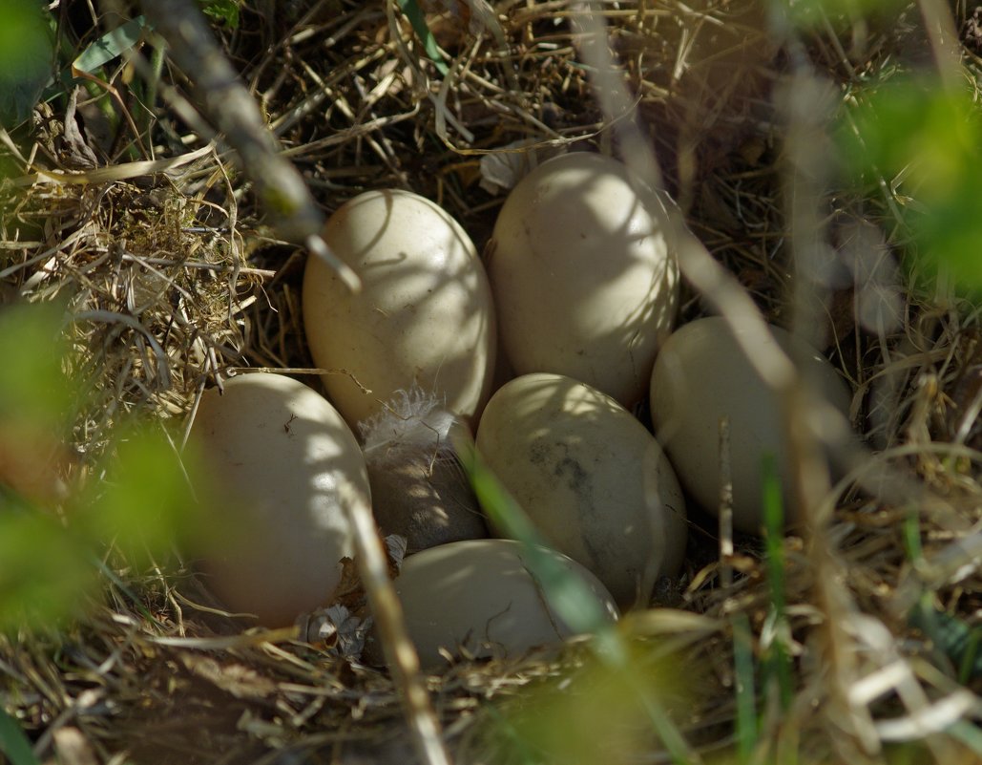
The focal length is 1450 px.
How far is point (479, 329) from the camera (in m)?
0.48
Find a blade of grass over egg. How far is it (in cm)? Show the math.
Pixel: (572, 600)
Edges: (453, 437), (692, 762)
Size in pixels = √((692 - 453)² + (762 - 437)²) = 403 px
Actual size ≈ 8.0 cm
Depth = focal length · actual size / size in pixels = 1450 · 8.0 / 403 = 28.8 cm
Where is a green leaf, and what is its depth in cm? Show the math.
Pixel: (744, 690)
Edges: (742, 614), (748, 760)
Size in pixels = √((748 - 742)² + (760 - 614)²) = 146 px
Actual size ≈ 3.0 cm
Depth = focal length · actual size / size in pixels = 1450 · 3.0 / 146 = 29.8 cm
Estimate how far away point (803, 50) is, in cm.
49.6
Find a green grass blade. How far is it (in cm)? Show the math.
Pixel: (776, 580)
Edges: (770, 455), (783, 708)
Size in pixels = √((783 - 770)² + (708 - 455)²) = 253 px
Actual size ≈ 5.3 cm
Depth = focal length · actual size / size in pixels = 1450 · 5.3 / 253 = 30.4 cm
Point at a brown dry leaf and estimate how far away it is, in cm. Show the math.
Pixel: (230, 676)
Edges: (180, 659), (274, 692)
Size in pixels = √((274 - 180)² + (692 - 659)²) = 100 px
Actual size ≈ 2.4 cm
Depth = focal length · actual size / size in pixels = 1450 · 2.4 / 100 = 34.8 cm
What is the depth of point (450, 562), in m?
0.40
